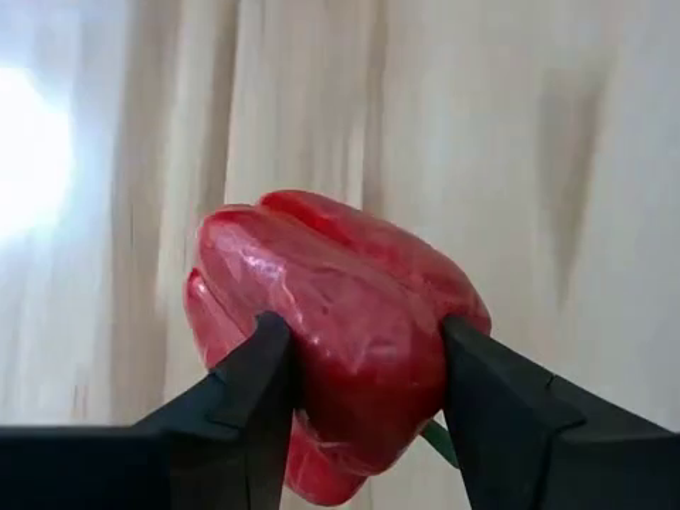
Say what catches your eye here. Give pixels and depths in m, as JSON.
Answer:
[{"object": "red pepper", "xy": [329, 333], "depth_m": 0.090}]

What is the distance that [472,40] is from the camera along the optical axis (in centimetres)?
24.6

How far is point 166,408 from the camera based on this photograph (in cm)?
6.3

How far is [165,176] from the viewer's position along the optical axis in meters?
0.288

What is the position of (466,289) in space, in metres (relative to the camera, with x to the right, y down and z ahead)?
(0.030, 0.008, 0.111)

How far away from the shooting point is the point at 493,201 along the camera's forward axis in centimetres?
23.9

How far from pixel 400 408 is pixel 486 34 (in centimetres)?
22.4

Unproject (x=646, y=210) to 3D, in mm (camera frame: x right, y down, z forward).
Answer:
(147, -21, 221)

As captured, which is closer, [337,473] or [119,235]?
[337,473]

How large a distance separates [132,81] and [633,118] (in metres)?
0.292

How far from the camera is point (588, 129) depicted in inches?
9.03

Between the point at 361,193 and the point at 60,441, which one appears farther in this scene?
the point at 361,193

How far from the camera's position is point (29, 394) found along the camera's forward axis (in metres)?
0.305

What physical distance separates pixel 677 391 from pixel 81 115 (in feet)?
1.245

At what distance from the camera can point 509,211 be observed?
0.237 metres

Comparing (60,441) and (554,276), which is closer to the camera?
(60,441)

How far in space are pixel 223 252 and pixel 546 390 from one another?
76mm

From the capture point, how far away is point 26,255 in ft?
1.022
